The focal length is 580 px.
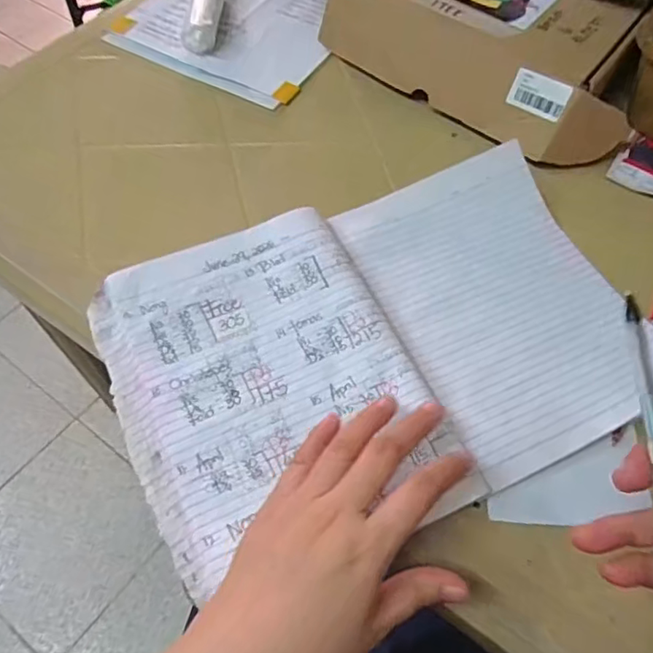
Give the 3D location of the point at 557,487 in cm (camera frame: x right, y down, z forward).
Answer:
(14.7, 10.3, 36.7)

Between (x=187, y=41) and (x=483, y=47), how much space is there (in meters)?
0.286

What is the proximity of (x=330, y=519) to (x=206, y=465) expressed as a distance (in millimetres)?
108

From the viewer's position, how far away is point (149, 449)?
0.376 metres

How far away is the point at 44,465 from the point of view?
3.487 feet

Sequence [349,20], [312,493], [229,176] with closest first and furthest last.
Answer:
[312,493] → [229,176] → [349,20]

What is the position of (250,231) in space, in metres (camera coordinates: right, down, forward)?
(-0.059, -0.074, 0.447)

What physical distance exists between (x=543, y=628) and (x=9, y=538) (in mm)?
952

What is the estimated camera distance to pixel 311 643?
0.273m

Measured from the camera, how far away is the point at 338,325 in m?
0.409

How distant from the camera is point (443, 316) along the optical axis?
0.440 meters

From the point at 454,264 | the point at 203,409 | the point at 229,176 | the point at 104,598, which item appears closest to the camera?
the point at 203,409

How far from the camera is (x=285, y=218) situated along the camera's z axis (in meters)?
0.448

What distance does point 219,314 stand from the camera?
415 millimetres

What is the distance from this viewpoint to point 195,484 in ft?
1.191

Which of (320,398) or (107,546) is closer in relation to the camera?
(320,398)

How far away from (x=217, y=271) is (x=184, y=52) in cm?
29.3

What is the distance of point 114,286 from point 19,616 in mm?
789

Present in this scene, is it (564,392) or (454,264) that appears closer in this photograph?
(564,392)

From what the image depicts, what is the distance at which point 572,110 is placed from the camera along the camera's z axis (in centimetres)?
48.8

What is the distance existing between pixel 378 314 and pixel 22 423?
93.8cm

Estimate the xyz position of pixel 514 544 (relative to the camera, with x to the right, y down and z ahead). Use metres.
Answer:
(0.116, 0.135, 0.355)
